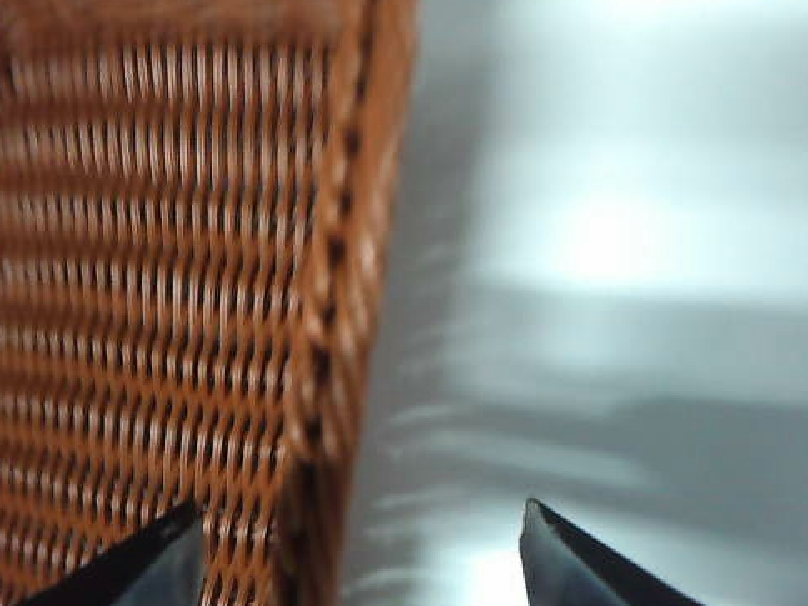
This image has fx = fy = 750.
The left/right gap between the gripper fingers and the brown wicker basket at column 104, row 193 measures 8 cm to the left.
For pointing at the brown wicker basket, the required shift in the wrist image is up.
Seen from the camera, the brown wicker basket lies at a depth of 23 cm.
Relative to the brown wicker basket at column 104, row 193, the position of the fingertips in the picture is lower.
